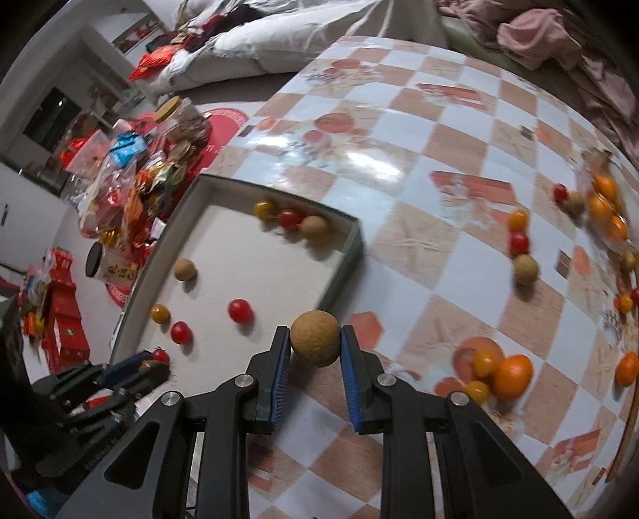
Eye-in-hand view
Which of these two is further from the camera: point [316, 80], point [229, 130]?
point [229, 130]
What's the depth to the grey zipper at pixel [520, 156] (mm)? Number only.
Grey zipper not found
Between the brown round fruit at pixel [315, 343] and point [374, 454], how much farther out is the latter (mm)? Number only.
49
